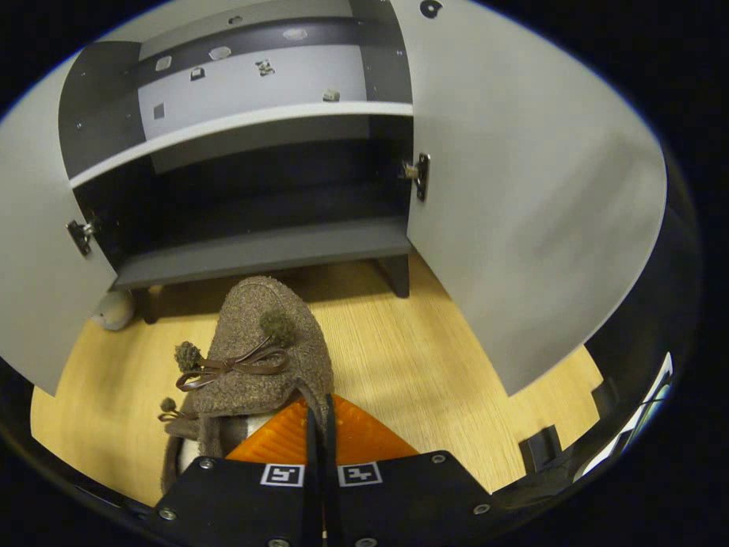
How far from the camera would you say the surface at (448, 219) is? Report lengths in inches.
Approx. 9.7 in.
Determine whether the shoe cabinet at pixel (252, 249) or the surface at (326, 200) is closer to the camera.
The shoe cabinet at pixel (252, 249).
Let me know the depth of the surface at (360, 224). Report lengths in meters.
Approx. 0.384 m.
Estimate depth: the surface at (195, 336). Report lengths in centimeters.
Approx. 33.4 cm.
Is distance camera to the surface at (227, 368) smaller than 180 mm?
Yes.
